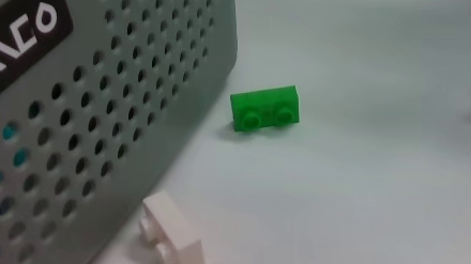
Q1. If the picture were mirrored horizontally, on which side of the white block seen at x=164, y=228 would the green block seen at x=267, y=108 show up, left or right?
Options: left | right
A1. left

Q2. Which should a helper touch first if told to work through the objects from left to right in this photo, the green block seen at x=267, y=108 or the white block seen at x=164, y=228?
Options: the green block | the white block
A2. the white block

